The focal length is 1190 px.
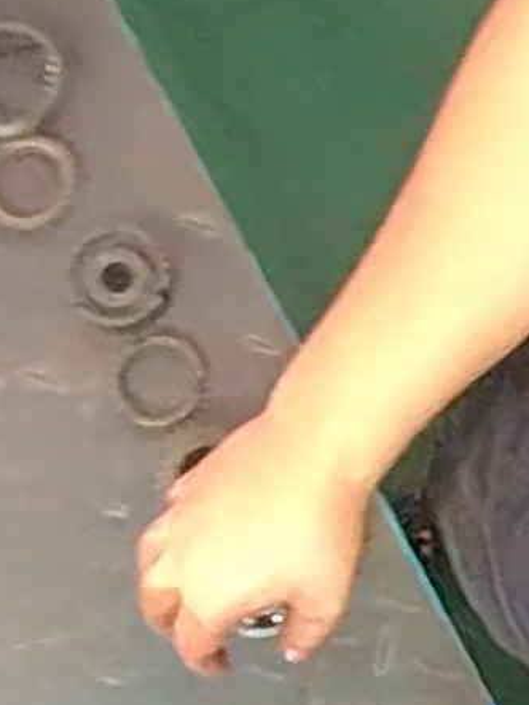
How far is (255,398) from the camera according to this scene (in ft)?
2.151

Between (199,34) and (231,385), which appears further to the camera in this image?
(231,385)

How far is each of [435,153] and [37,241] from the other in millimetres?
319

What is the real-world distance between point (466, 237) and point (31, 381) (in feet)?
1.060

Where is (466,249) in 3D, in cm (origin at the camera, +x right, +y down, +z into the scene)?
(7.3, -3.7, 42.4)

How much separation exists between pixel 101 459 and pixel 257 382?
94 mm

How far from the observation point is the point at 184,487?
55.1 centimetres

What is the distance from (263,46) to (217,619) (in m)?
0.279

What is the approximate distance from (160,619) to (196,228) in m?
0.225

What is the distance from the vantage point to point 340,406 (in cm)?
47.9

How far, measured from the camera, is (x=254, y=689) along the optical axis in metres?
0.622

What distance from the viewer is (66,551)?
0.652 meters

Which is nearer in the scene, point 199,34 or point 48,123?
point 199,34

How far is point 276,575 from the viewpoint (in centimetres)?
50.1

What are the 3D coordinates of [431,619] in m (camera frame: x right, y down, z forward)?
(0.086, 0.139, 0.611)

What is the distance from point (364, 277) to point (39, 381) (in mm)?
270

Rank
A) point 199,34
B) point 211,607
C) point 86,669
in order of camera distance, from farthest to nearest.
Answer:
1. point 86,669
2. point 199,34
3. point 211,607

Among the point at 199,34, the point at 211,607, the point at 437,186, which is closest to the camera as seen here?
the point at 437,186

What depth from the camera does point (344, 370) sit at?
473mm

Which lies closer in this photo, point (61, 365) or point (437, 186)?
point (437, 186)

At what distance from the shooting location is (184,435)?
648 millimetres

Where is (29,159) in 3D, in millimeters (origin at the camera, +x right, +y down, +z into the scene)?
(-134, -110, 689)

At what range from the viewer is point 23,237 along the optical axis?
685 mm
